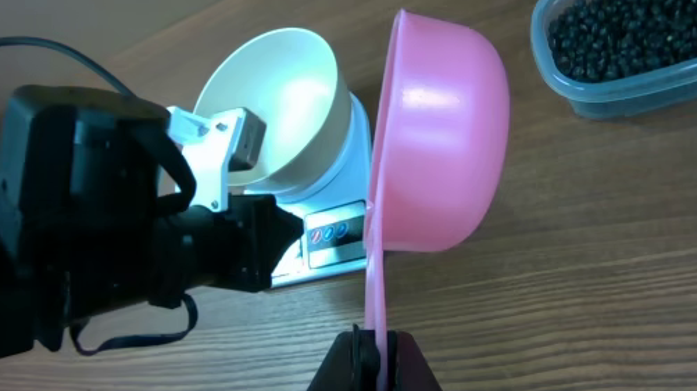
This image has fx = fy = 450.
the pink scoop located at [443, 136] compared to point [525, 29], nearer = the pink scoop located at [443, 136]
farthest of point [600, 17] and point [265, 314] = point [265, 314]
